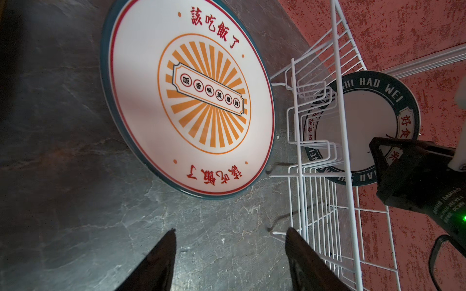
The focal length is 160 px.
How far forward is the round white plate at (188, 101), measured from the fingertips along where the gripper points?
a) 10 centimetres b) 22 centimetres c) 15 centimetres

a) 10 centimetres

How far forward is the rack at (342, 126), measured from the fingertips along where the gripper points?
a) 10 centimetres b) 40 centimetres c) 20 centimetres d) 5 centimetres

a) 10 centimetres

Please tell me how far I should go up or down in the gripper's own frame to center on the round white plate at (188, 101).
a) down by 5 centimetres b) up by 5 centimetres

b) up by 5 centimetres

